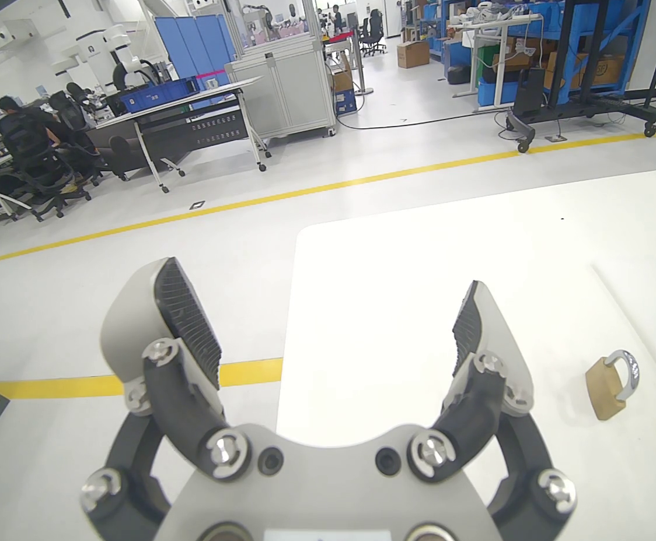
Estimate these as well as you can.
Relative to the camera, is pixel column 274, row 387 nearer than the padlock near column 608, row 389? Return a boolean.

False

